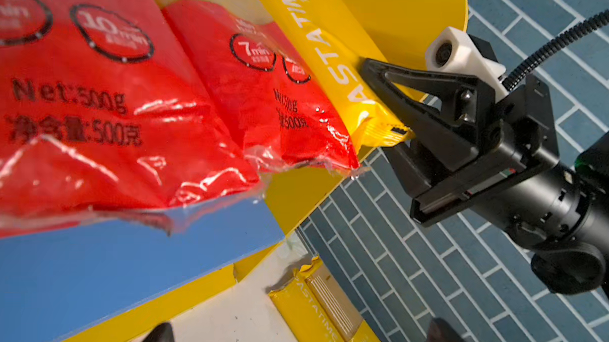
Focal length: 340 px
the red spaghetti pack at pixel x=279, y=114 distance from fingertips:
71 mm
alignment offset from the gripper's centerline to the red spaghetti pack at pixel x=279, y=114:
left 6 mm / up 36 mm
